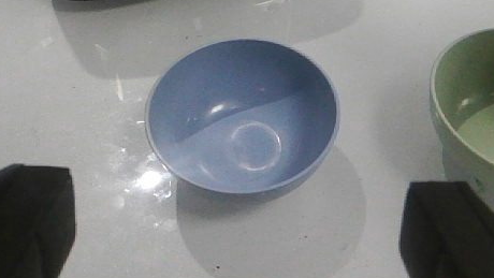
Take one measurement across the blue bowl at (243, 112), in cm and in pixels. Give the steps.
Real span: about 13.3 cm
Edges: (146, 116), (337, 116)
Span in pixels = 337 - 146 = 191 px
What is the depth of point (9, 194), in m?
0.095
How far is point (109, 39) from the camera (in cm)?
49.6
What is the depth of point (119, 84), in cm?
46.0
